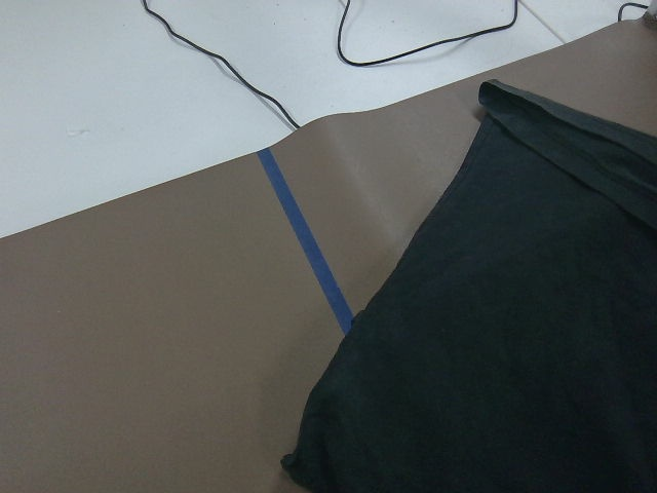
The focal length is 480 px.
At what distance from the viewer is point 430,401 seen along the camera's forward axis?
10.11 inches

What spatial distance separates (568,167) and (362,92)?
0.267m

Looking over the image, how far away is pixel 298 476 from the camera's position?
250 millimetres

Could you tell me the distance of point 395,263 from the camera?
31.1 cm

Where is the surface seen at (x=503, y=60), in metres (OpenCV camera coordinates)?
(0.206, -0.224, 0.564)

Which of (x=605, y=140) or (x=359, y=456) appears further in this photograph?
(x=605, y=140)

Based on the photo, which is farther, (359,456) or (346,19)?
(346,19)

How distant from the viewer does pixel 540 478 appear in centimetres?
24.3

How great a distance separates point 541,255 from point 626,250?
0.056m

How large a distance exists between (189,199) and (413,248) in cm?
16.1

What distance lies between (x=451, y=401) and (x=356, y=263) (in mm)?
103

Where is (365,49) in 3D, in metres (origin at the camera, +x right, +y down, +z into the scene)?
(0.045, -0.240, 0.575)

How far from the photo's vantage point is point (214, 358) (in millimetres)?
283

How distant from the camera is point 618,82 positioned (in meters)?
0.390

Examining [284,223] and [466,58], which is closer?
[284,223]

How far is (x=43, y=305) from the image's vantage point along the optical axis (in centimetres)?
30.3

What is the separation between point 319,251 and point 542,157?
17.7 centimetres

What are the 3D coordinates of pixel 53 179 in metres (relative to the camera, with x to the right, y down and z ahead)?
(-0.278, -0.071, 0.482)

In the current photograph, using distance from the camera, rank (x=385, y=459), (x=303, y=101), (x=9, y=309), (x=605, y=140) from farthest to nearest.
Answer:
(x=303, y=101), (x=605, y=140), (x=9, y=309), (x=385, y=459)

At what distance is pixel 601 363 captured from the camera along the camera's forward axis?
272 millimetres

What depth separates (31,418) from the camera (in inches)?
10.58

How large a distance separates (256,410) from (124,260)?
0.443ft

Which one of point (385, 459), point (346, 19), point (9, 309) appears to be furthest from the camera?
point (346, 19)
